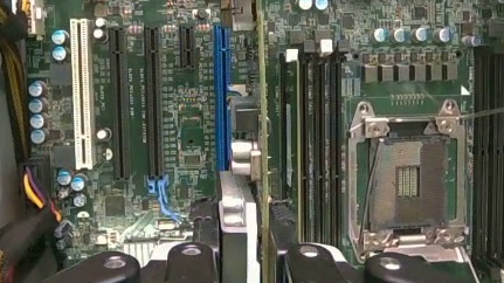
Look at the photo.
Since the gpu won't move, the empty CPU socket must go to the left in the image to meet it.
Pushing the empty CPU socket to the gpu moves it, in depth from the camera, closer
